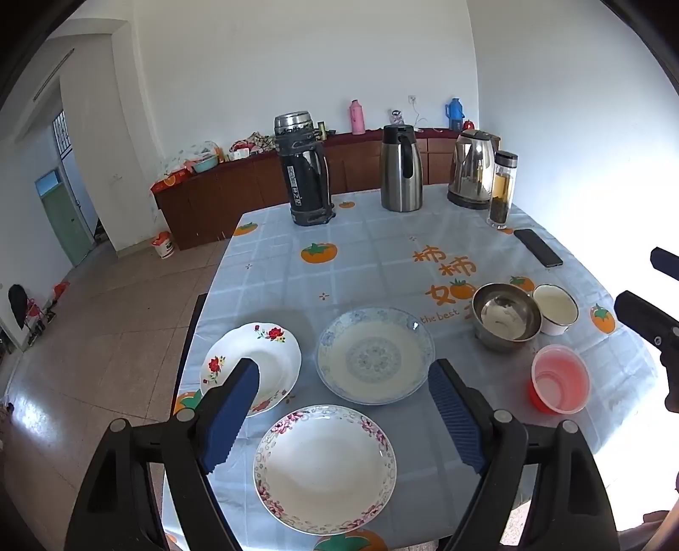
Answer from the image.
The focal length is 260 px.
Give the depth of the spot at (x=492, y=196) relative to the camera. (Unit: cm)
That's 61.0 cm.
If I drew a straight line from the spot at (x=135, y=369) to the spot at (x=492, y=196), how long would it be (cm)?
About 228.6 cm apart.
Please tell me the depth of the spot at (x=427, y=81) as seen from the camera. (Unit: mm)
Maybe 1926 mm.
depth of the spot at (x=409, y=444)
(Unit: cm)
Estimated at 28.8 cm.
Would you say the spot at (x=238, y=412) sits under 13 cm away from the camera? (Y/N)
Y
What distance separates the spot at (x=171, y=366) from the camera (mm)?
It's 1441 mm away.
